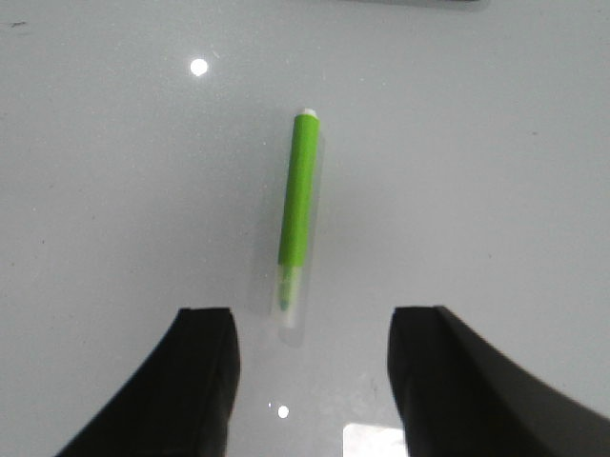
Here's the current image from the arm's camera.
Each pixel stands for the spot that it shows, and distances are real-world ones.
- How far off is the spot at x=196, y=230 from the spot at x=152, y=419?
- ~0.223 metres
- Hey, which is nearer the camera, the spot at x=444, y=263 or the spot at x=152, y=419?
- The spot at x=152, y=419
- At what distance from the camera does the spot at x=196, y=230 appear?
- ~0.294 metres
- The spot at x=98, y=370 to the spot at x=444, y=263, how far?
- ~0.216 metres
- Under 0.2 metres from the camera, the spot at x=98, y=370? (yes/no)
- No
- Next, the distance between the spot at x=302, y=105 and the spot at x=416, y=65.
- ~0.080 metres
- depth of the spot at x=302, y=105
- ~0.308 metres
